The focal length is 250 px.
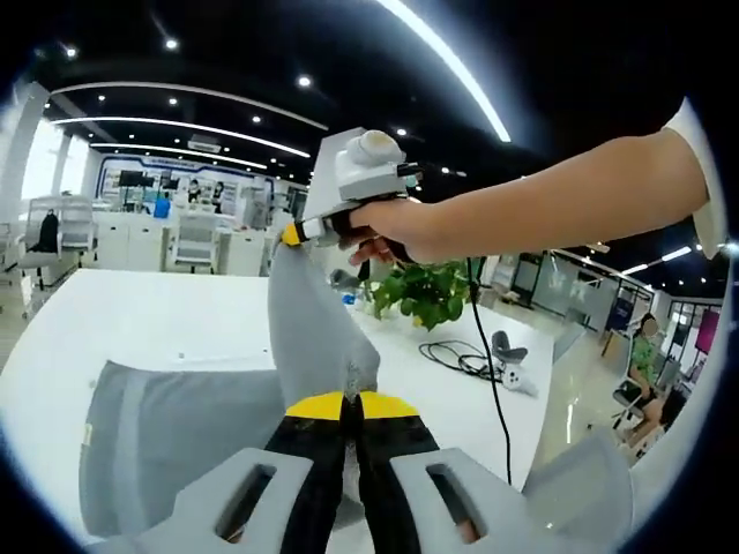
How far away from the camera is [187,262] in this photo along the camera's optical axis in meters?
2.067

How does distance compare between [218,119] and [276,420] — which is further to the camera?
[218,119]

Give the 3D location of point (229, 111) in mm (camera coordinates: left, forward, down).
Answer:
(2416, 3171, -3119)

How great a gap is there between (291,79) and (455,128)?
91.78 inches

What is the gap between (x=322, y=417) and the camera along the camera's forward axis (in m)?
0.084

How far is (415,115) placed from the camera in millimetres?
2748

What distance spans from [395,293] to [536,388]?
0.572 m

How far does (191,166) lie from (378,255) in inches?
258.20

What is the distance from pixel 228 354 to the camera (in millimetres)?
463

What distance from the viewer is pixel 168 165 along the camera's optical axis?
4063 millimetres

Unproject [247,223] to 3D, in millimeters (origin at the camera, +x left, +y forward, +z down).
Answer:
(1635, 3187, -845)

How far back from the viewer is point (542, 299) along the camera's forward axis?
4.950 m

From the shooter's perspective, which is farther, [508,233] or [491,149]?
[491,149]

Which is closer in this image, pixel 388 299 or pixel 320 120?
pixel 388 299

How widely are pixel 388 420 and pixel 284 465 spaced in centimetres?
4.4

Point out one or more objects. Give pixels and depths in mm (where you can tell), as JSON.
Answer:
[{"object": "white table", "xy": [139, 329]}, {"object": "soft grey cloth towel", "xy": [195, 417], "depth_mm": 269}]

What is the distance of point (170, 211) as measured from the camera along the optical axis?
2.347 meters

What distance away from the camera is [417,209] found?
0.727 feet
